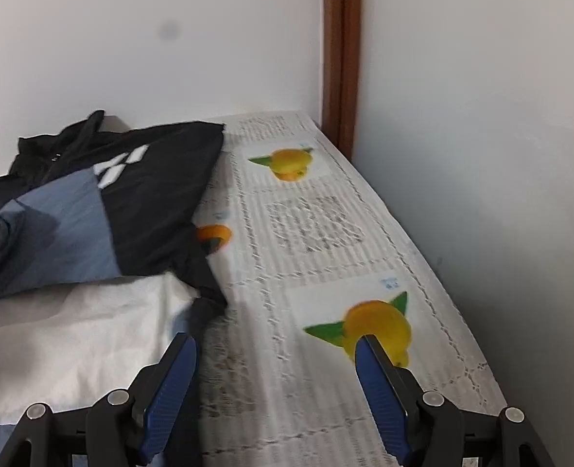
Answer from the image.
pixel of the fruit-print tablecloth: (318, 232)
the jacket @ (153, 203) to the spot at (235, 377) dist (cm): 17.5
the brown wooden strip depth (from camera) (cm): 41.8
